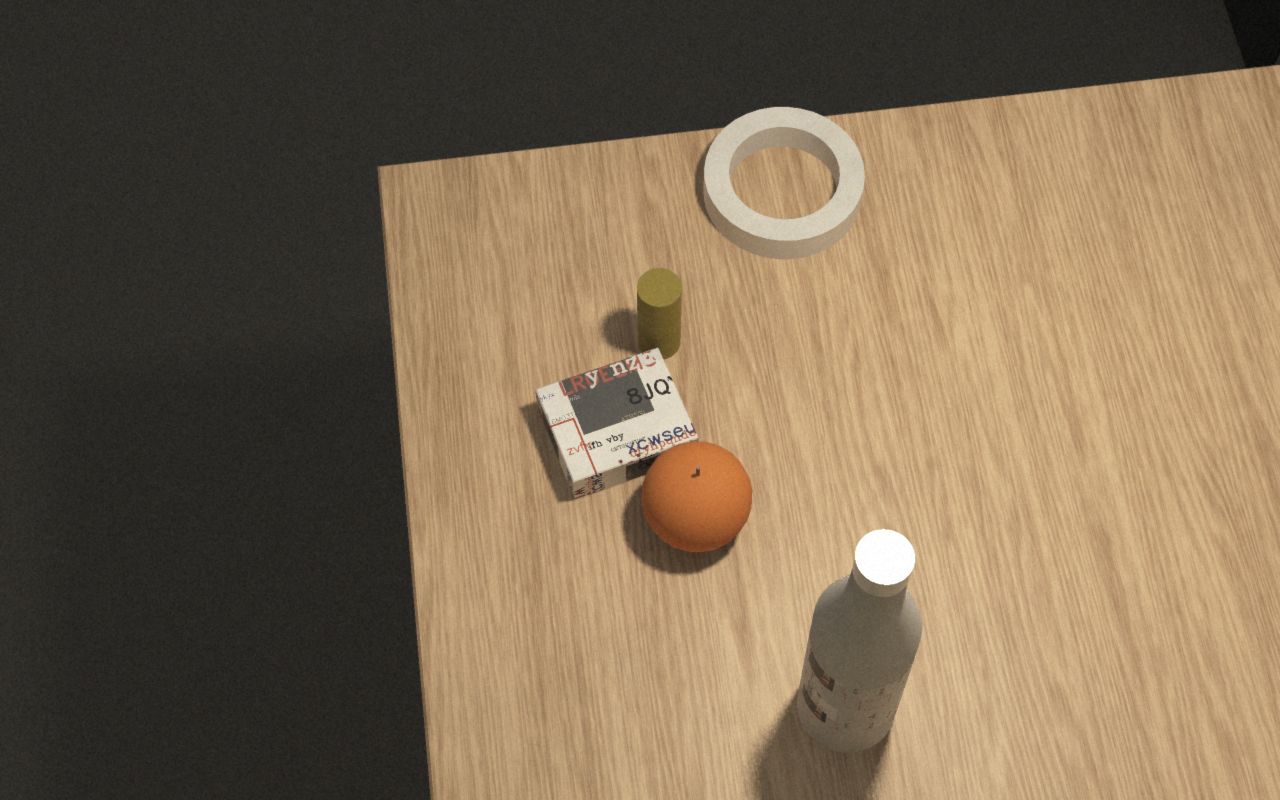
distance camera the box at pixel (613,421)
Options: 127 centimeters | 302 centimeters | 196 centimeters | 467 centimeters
127 centimeters
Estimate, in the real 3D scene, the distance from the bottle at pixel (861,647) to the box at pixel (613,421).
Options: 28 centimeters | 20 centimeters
28 centimeters
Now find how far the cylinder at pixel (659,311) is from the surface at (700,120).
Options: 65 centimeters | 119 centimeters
119 centimeters
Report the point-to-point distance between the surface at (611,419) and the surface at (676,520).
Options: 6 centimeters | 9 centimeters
9 centimeters
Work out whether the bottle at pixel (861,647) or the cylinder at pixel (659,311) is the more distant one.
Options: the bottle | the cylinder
the cylinder
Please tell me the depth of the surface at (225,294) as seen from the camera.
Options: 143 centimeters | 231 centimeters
231 centimeters
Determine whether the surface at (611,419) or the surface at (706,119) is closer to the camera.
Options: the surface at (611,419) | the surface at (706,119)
the surface at (611,419)
